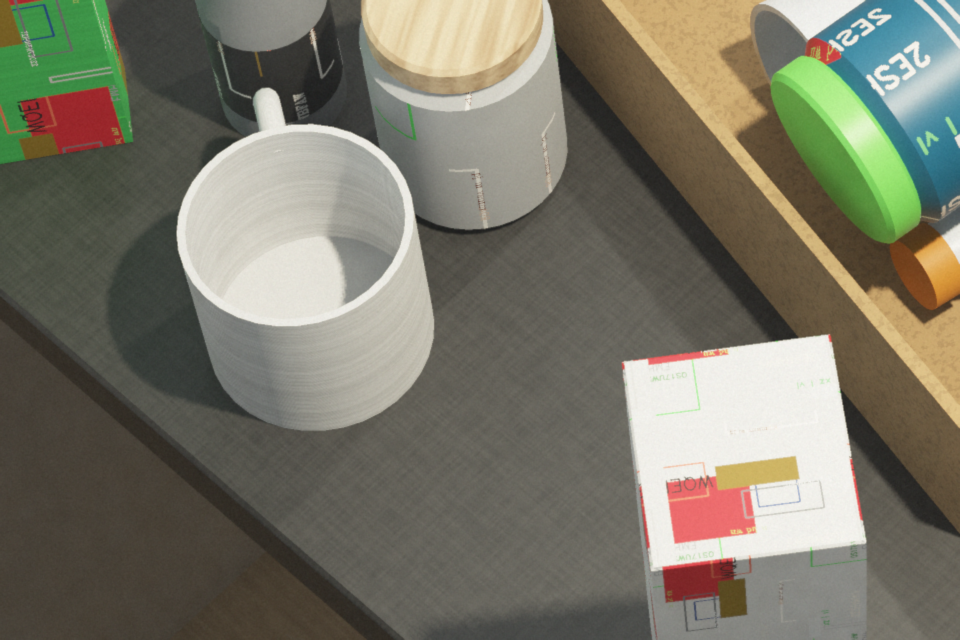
From the camera, how far is the mug seen at (302, 259)? Roughly is fine. Tell me briefly.
Answer:
Depth: 148 centimetres.
Tell me the distance from the camera to the jar seen at (880, 112). Roughly is fine. Tell me briefly.
Answer:
Approximately 135 centimetres.
For this image, determine the depth of the point at (326, 77). Roughly is fine. Tell me briefly.
Answer:
Maybe 149 centimetres.
Tell me the distance between the jar seen at (880, 112) and the mug seen at (302, 259). Roughly is fine. Tell me briefly.
Answer:
Roughly 25 centimetres in a straight line.
